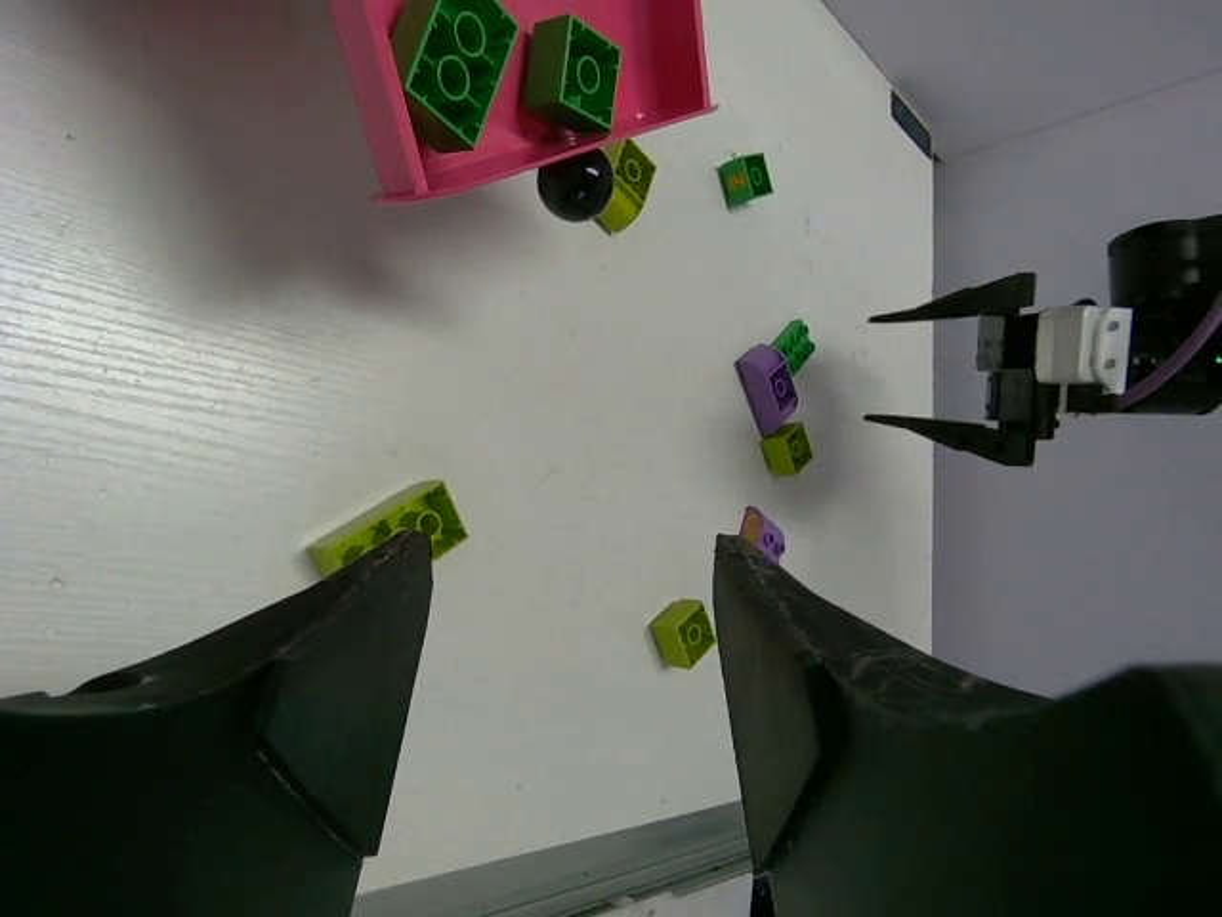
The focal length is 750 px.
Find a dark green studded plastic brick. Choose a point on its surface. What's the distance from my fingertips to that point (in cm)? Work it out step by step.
Where the fingertips would meet: at (569, 550), depth ≈ 14.9 cm
Dark green studded plastic brick: at (575, 62), depth ≈ 28.0 cm
Ahead = object depth - fingertip depth = 28.0 - 14.9 = 13.1 cm
Right of the fingertips ≈ -0.3 cm
Down from the fingertips ≈ -16.9 cm
Total distance = sqrt(ahead^2 + right^2 + down^2) = sqrt(13.1^2 + (-0.3)^2 + (-16.9)^2) = 21.4 cm
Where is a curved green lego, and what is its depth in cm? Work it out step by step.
Location: (680, 631)
Edges: (671, 603), (695, 664)
Apparent span = sqrt((695 - 671)^2 + (664 - 603)^2) = 66 px
True span ≈ 4.1 cm
Depth = focal length * true span / apparent span = 750 * 4.1 / 66 = 46.6 cm
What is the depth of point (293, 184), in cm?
33.1
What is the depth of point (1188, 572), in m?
0.70
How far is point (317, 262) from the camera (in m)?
0.34
